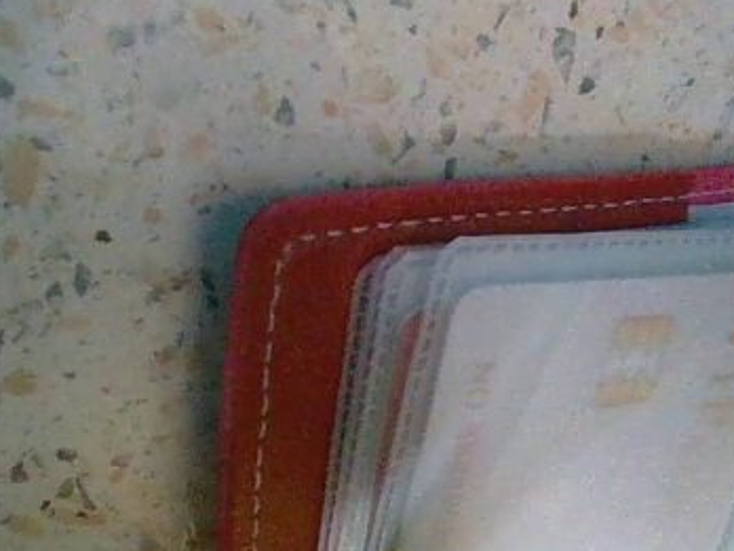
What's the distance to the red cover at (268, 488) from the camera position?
8.9 centimetres.
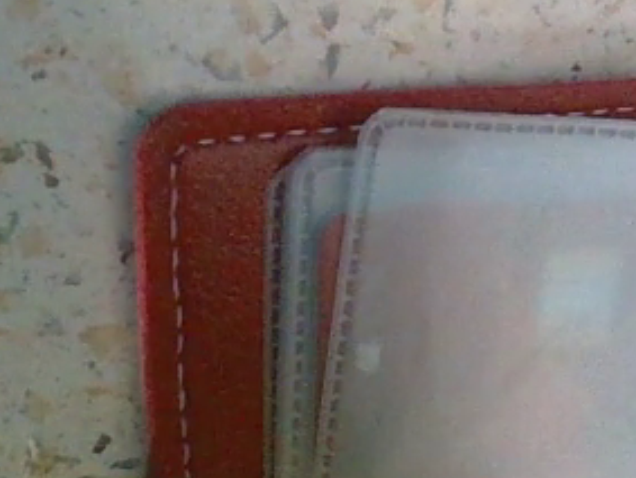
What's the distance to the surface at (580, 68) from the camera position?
9.6 centimetres.
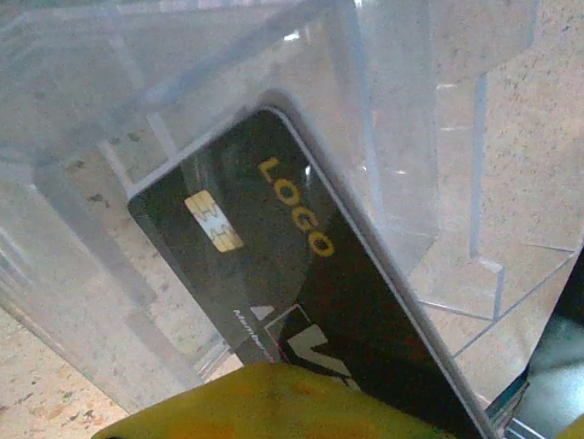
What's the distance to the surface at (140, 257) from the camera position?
10.7 centimetres.
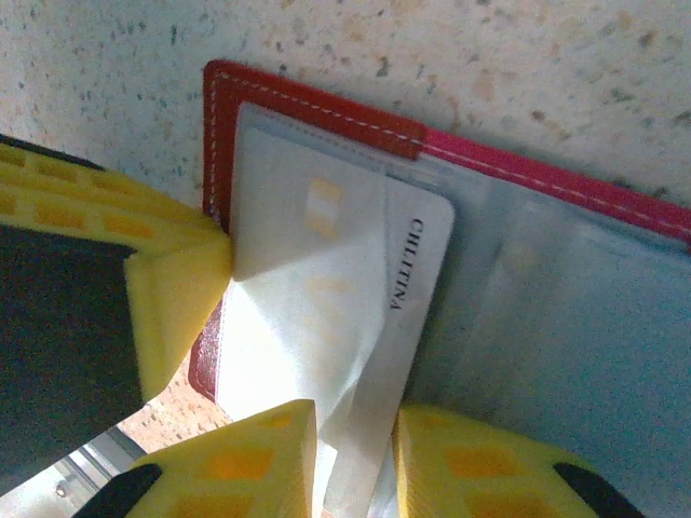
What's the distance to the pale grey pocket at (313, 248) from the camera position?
9.3 centimetres.
